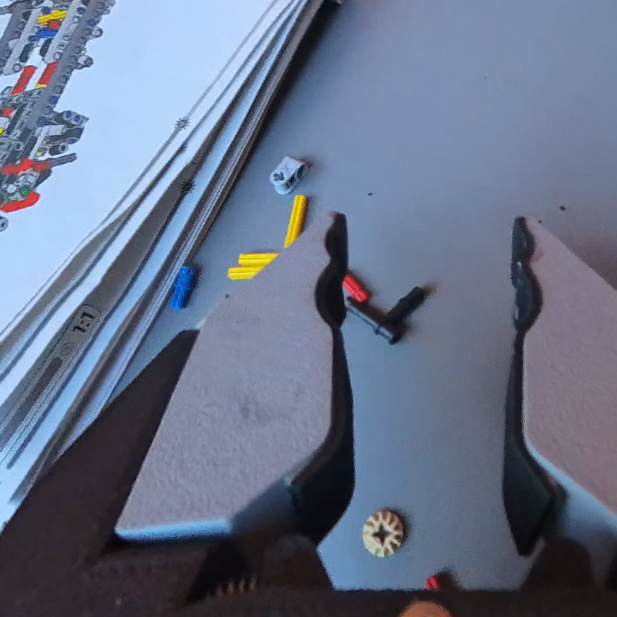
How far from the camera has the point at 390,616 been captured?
5.3 cm

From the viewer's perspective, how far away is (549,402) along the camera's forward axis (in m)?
0.074

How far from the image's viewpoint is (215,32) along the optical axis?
0.225 metres

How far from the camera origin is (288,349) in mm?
92

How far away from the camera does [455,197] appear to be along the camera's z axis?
19.7 centimetres

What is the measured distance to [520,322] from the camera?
0.105 m

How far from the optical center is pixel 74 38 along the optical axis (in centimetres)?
24.5

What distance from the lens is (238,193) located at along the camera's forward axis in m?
0.223
